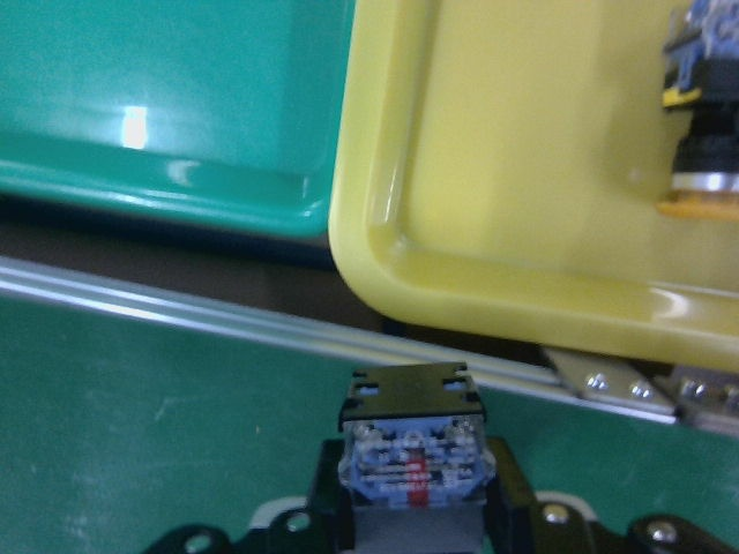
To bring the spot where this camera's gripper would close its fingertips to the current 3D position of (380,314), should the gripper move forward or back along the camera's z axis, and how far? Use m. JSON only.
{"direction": "forward", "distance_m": 0.052}

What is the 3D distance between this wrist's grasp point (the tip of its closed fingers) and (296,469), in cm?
4.1

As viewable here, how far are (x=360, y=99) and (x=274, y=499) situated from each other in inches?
5.47

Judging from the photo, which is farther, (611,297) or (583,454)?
(611,297)

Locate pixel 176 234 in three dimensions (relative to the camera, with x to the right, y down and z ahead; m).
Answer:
(-0.086, -0.016, 0.229)

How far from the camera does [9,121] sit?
218mm

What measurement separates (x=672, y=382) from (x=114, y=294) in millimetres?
189

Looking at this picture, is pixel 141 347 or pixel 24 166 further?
pixel 24 166

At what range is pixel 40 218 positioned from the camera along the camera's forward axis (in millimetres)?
230

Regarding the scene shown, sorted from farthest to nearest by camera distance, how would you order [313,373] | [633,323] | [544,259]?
[544,259] → [633,323] → [313,373]

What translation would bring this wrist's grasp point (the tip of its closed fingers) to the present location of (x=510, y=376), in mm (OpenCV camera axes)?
(33, -27, 13)

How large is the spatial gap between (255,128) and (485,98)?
0.092m

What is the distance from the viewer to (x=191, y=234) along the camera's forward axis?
0.229 metres

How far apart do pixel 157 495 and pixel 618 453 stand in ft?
0.502

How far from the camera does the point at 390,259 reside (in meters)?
0.204

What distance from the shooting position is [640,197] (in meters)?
0.216

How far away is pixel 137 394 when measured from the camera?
0.564 feet

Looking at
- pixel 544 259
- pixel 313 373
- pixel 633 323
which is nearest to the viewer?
pixel 313 373

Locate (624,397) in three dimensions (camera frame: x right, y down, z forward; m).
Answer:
(0.078, 0.039, 0.167)

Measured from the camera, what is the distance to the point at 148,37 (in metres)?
0.209

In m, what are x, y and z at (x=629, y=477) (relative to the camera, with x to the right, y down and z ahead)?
(0.081, 0.066, 0.171)

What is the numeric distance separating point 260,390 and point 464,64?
142mm

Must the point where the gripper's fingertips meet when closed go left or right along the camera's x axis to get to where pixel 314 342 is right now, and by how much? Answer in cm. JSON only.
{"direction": "left", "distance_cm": 3.0}

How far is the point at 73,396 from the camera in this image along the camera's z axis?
17.4cm

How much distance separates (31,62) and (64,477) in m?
0.160

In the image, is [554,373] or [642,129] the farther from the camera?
[642,129]

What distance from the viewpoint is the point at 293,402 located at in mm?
169
